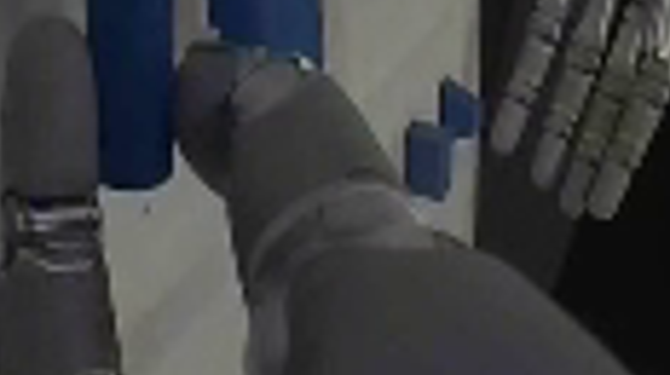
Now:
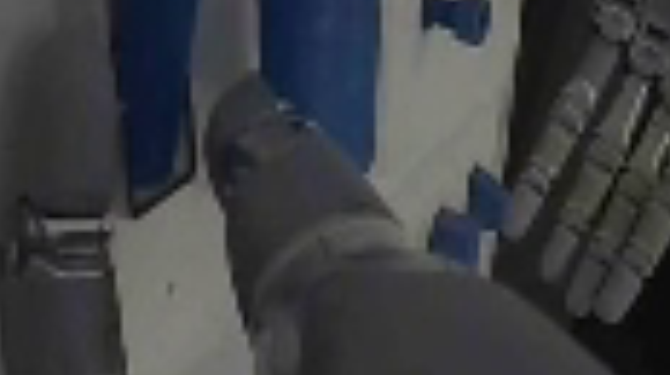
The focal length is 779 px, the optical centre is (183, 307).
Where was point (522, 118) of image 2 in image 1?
[497, 33]
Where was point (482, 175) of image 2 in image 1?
[453, 88]
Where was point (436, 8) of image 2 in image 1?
out of view
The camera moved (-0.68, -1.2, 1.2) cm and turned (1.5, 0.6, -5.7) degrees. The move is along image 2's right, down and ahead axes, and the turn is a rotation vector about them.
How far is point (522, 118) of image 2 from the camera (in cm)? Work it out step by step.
Match in image 1: (497, 33)
Lens distortion: too large to triangulate
Depth by eye ~ 38.3 cm
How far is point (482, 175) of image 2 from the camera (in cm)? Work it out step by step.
Match in image 1: (453, 88)
Lens distortion: too large to triangulate
Depth by eye ~ 30.6 cm
